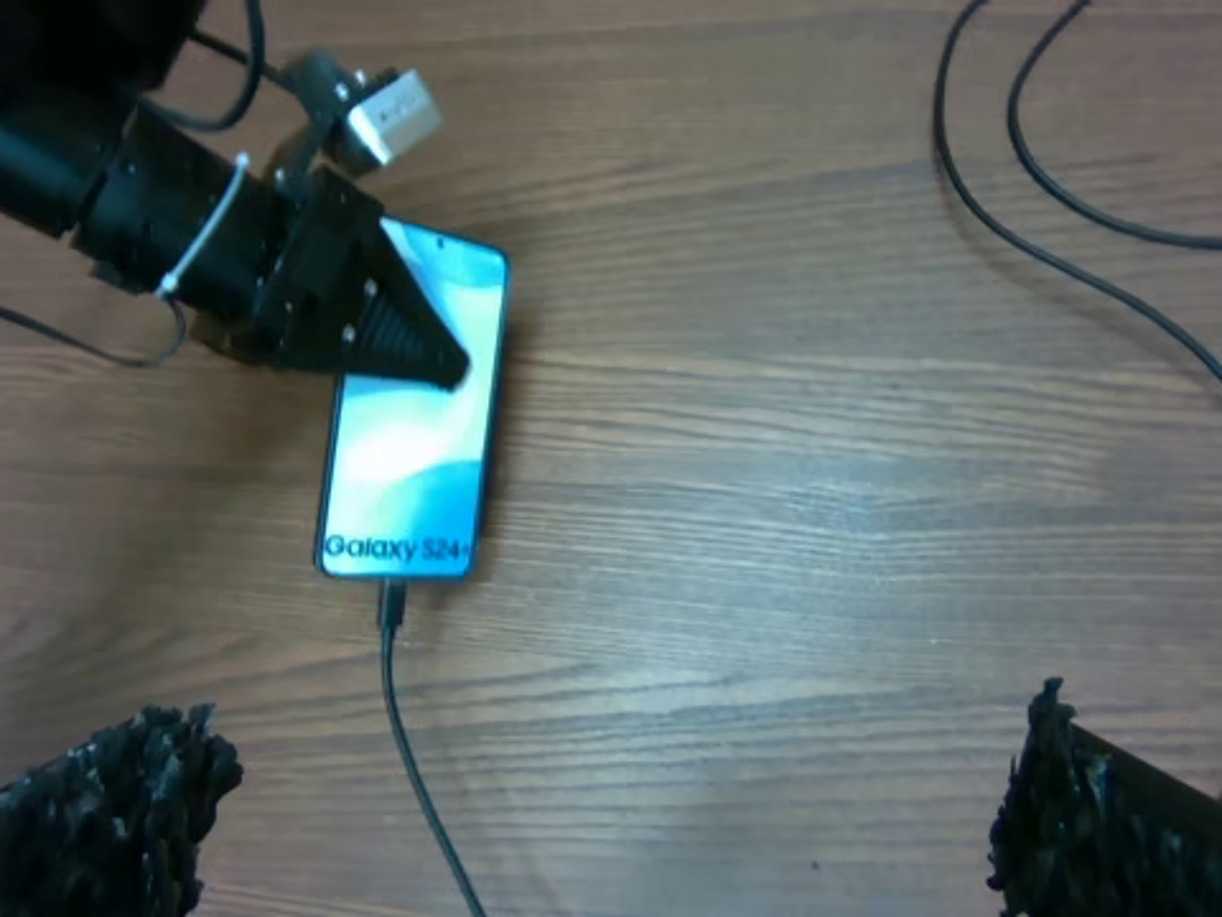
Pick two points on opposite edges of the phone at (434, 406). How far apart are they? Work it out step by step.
True span ~ 6.9 cm
Opposite edges: (337, 395), (491, 414)
Span in pixels = sqrt((491 - 337)**2 + (414 - 395)**2) = 155 px
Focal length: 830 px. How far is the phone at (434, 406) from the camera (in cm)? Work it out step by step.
Distance = focal length * true span / span in pixels = 830 * 6.9 / 155 = 36.9 cm
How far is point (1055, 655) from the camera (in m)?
0.379
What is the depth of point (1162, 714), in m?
0.367
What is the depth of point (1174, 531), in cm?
38.5
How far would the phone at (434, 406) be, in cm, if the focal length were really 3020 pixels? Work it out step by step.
Distance = focal length * true span / span in pixels = 3020 * 6.9 / 155 = 134.4 cm
